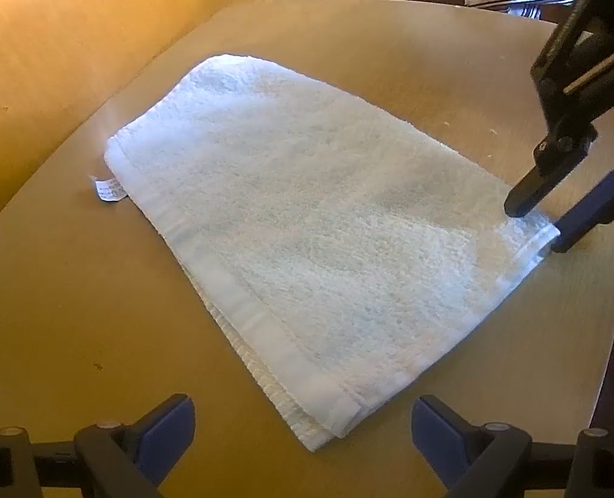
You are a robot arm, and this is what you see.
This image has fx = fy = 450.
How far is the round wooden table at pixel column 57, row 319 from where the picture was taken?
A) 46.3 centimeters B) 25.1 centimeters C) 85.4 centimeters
B
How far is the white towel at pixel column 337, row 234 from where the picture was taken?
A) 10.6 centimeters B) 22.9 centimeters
B
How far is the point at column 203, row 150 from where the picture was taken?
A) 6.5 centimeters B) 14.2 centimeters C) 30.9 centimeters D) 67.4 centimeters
C
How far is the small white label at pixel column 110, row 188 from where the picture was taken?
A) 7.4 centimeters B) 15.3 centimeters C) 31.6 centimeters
C
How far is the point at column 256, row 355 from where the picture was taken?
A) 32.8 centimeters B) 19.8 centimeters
B
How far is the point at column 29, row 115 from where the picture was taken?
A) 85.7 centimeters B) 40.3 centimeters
B
